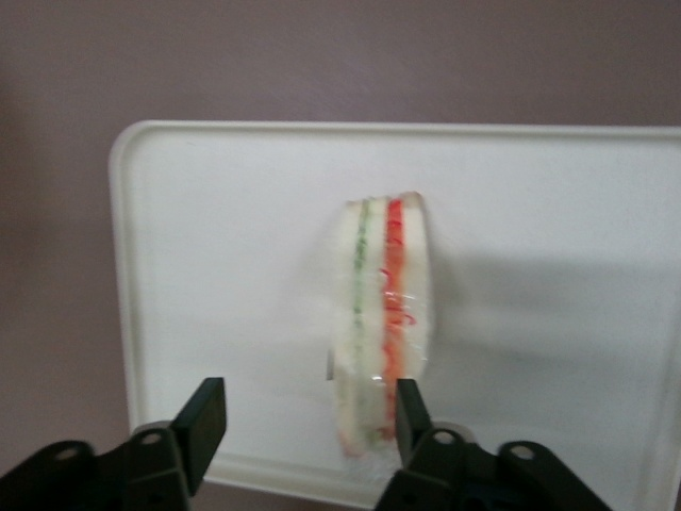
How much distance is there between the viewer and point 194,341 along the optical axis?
31.1 cm

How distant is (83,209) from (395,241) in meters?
0.240

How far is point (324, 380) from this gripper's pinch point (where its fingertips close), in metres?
0.139

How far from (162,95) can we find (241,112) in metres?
0.059

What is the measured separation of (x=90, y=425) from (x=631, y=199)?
434 mm

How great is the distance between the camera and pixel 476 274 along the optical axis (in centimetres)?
26.3

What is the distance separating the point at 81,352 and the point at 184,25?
10.37 inches

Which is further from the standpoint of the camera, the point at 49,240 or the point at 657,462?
the point at 49,240

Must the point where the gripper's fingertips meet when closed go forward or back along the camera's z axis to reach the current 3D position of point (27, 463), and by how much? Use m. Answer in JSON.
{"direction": "back", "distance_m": 0.062}

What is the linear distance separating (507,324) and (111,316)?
294 mm

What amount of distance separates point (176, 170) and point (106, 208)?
0.066 m

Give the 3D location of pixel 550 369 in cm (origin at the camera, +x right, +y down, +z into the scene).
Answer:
(13.4, 7.0, 26.6)

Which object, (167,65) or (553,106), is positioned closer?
(553,106)

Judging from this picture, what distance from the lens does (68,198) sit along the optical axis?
0.309m

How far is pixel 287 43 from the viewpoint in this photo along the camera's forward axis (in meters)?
0.258

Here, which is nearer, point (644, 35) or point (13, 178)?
point (644, 35)

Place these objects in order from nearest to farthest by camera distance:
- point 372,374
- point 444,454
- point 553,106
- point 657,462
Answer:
point 444,454
point 372,374
point 553,106
point 657,462

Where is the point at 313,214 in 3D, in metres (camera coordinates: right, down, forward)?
(-0.020, -0.031, 0.275)

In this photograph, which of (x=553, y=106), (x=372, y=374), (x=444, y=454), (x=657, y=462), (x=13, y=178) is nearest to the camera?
(x=444, y=454)

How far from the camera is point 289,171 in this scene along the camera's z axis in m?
0.273

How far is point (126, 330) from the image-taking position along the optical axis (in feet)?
1.055

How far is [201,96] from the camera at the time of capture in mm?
275

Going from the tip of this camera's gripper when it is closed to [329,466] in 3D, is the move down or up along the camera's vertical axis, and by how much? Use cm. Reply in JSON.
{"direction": "down", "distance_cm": 10.3}

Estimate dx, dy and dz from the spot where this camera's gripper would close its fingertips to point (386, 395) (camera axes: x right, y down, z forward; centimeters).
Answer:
(3.4, 1.7, 4.8)

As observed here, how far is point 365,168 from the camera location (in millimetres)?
264

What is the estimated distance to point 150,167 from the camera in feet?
0.950

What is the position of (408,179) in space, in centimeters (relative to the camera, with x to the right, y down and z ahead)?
(4.1, -5.1, 26.0)
